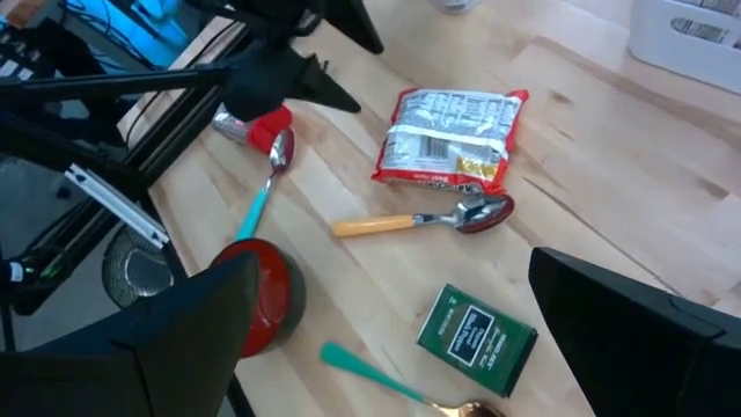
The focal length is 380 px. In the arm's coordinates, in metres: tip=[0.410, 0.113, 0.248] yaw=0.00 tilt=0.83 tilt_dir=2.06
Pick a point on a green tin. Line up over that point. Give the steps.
Green tin: at (477, 330)
Spot straight below the gripper: (512, 316)
Error right in the picture: about -0.027 m
Error up in the picture: about -0.010 m
Picture right, in the arm's axes = (cos(yaw), sin(yaw)) = (cos(0.00), sin(0.00)) = (1.000, 0.000)
Picture up, in the arm's axes = (-sin(yaw), cos(yaw)) = (0.000, 1.000)
Move = error right * picture right + error up * picture up = -0.027 * (1.000, 0.000) + (-0.010) * (0.000, 1.000) = (-0.027, -0.010) m
New position = tip + move = (0.410, 0.113) + (-0.027, -0.010) = (0.383, 0.103) m
Distance to move = sqrt((-0.027)^2 + (-0.010)^2) = 0.029 m
Lined up already (within 0.02 m)? 0.029 >= 0.02, so no
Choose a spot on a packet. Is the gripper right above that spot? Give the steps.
Packet: at (454, 138)
Spot straight below the gripper: (512, 316)
Error right in the picture: about -0.031 m
Error up in the picture: about 0.162 m
Picture right, in the arm's axes = (cos(yaw), sin(yaw)) = (cos(0.00), sin(0.00)) = (1.000, 0.000)
Picture up, in the arm's axes = (-sin(yaw), cos(yaw)) = (0.000, 1.000)
Move = error right * picture right + error up * picture up = -0.031 * (1.000, 0.000) + 0.162 * (0.000, 1.000) = (-0.031, 0.162) m
New position = tip + move = (0.410, 0.113) + (-0.031, 0.162) = (0.379, 0.275) m
Distance to move = sqrt((-0.031)^2 + 0.162^2) = 0.165 m
Lined up (within 0.02 m)? 0.165 >= 0.02, so no
